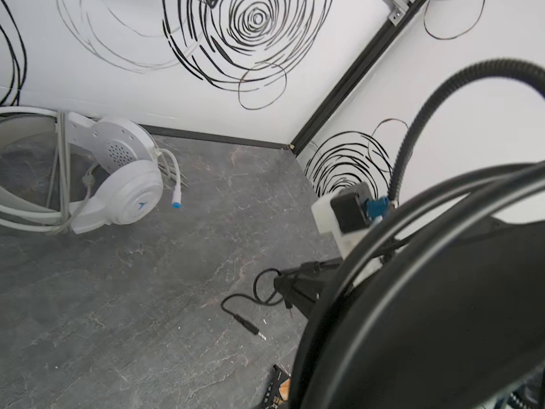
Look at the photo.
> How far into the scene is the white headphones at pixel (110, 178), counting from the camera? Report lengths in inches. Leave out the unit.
16.6
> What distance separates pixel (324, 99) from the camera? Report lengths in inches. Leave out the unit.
34.2
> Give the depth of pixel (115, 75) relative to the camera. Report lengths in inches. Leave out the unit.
22.6
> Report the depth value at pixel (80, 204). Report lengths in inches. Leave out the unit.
16.1
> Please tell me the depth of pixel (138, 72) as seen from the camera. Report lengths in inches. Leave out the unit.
23.2
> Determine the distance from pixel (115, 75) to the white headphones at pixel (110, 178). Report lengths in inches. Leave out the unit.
9.2
